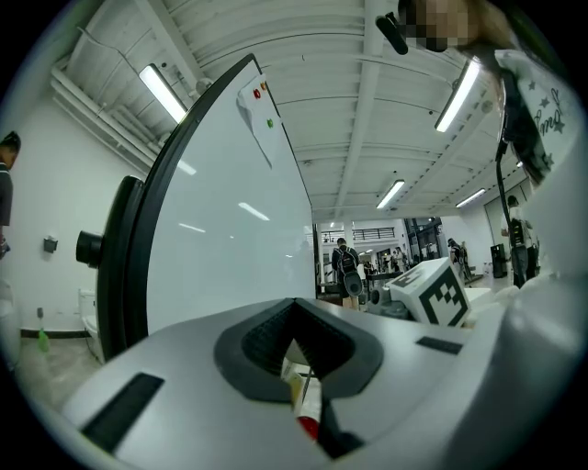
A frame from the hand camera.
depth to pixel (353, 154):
227.6 centimeters
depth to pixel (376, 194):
359.3 centimeters
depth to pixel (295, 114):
161.5 centimeters
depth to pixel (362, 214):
401.5 centimeters
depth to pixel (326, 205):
416.0 centimeters
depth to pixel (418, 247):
404.7 centimeters
